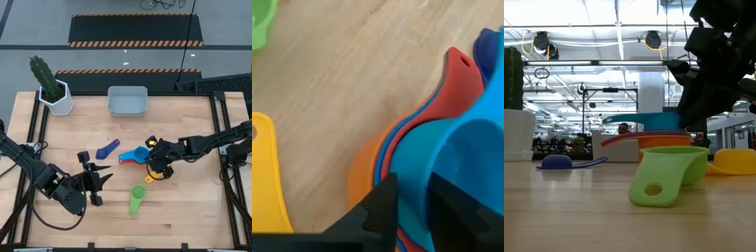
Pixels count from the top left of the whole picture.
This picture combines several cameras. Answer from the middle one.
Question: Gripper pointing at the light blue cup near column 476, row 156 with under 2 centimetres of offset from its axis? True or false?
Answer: False.

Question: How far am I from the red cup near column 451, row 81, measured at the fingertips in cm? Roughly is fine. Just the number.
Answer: 8

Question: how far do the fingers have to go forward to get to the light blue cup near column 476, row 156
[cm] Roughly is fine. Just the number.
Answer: 4

